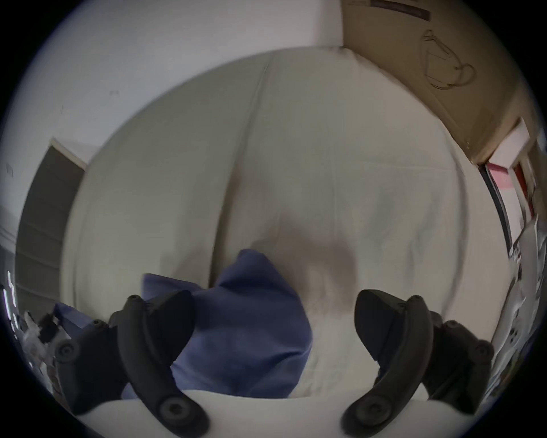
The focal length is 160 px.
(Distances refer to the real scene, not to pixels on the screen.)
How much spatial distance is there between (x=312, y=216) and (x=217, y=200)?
0.086m

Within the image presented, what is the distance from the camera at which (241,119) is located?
181mm

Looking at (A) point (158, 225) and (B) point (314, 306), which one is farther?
(A) point (158, 225)

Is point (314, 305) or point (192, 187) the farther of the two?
point (192, 187)

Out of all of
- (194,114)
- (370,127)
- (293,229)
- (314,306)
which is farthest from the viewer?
(194,114)

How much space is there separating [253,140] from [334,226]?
0.121 meters

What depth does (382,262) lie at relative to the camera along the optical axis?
0.334 feet

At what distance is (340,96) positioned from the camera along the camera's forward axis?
17.3 centimetres

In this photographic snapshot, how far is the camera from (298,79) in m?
0.203

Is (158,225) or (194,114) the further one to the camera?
(194,114)

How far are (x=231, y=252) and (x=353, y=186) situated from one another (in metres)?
0.115

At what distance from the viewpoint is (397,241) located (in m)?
0.104

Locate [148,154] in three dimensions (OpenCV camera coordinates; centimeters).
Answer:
(-20.7, -10.7, 20.3)

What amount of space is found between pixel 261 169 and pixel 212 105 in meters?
0.184

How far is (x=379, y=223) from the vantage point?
111 mm

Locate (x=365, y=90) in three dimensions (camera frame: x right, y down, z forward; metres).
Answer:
(0.145, -0.202, 0.174)

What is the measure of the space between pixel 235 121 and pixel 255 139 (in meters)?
0.053

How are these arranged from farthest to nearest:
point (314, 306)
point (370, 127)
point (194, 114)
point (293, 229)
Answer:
point (194, 114)
point (370, 127)
point (293, 229)
point (314, 306)

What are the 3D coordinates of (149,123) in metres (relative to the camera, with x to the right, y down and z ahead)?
(-0.291, -0.226, 0.262)

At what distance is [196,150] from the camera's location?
6.88 inches

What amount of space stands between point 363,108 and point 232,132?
173 mm

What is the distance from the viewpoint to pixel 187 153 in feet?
0.580

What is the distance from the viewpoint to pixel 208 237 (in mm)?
132
